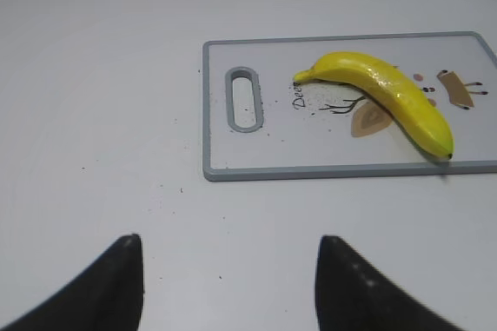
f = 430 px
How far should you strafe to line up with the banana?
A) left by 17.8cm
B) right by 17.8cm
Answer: B
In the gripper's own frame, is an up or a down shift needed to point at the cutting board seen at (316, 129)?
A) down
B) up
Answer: A
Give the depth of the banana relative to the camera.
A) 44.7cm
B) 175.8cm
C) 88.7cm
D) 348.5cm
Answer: A
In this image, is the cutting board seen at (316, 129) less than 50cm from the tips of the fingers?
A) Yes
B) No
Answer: A
